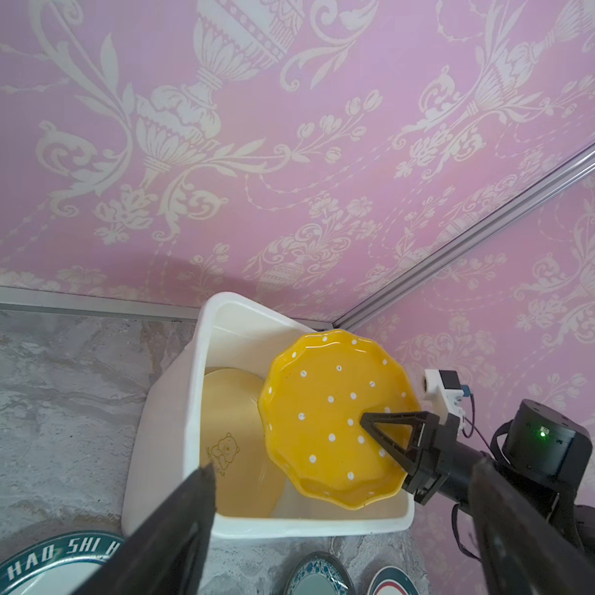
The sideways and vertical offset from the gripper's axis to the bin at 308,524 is 33 millimeters to the left and 236 millimeters down.
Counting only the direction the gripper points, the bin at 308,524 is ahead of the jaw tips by 125 millimeters.
